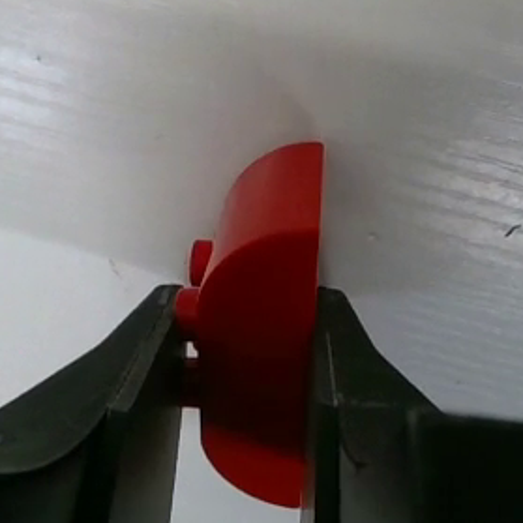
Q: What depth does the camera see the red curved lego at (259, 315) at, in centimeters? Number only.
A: 12.3
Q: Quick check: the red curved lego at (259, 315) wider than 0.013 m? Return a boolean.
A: true
